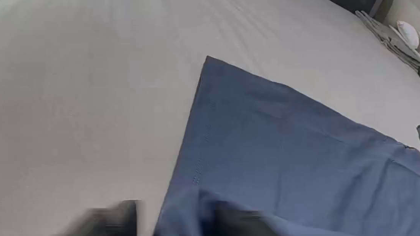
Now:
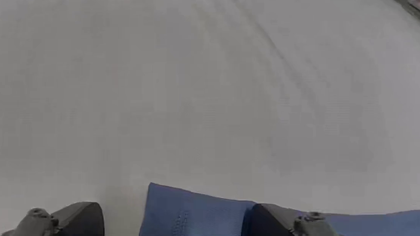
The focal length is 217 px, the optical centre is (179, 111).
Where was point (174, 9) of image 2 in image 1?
[198, 48]
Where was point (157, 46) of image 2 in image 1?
[185, 73]
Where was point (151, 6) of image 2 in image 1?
[180, 43]
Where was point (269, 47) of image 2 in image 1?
[266, 83]
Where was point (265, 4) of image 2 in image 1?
[267, 50]
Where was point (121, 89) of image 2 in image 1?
[159, 98]
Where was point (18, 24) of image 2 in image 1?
[70, 38]
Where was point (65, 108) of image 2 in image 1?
[116, 105]
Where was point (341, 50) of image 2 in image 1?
[326, 89]
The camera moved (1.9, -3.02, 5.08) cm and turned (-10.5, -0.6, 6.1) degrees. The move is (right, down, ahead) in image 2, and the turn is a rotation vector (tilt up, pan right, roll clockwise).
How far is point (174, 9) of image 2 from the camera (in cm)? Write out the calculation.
Match in image 1: (198, 48)
Lens distortion: too large to triangulate
Depth by eye ≈ 18.8 cm
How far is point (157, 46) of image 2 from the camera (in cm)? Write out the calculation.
Match in image 1: (185, 73)
Lens distortion: small
Corrected for the turn = (185, 73) rotated by (10.5, 0.6, -6.1) degrees = (181, 30)
Parallax in x = 181 - 157 = 24 px
Pixels from centre = 181 - 179 = 2 px
Depth = (focal length * move right - pixels from centre * move ahead) / parallax = (217 * 1.9 - 2 * 5.08) / 24 = (412.3 - 10.16) / 24 = 402.14 / 24 = 16.8 cm
